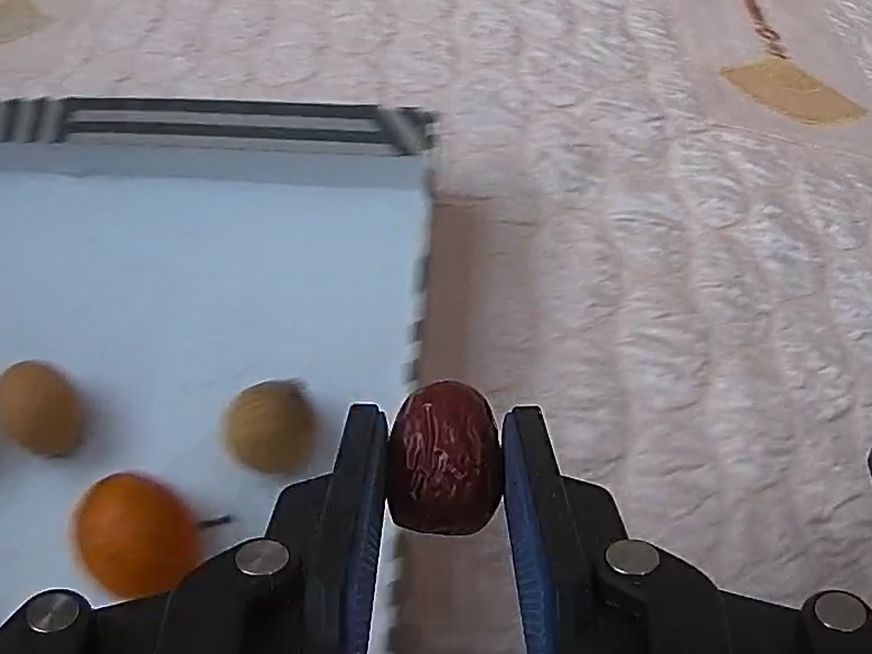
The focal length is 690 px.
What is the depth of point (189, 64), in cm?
26.4
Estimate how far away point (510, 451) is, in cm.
11.0
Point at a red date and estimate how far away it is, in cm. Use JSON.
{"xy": [446, 476], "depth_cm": 10.9}
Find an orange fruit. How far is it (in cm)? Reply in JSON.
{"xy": [134, 532], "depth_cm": 13.5}
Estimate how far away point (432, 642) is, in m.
0.153
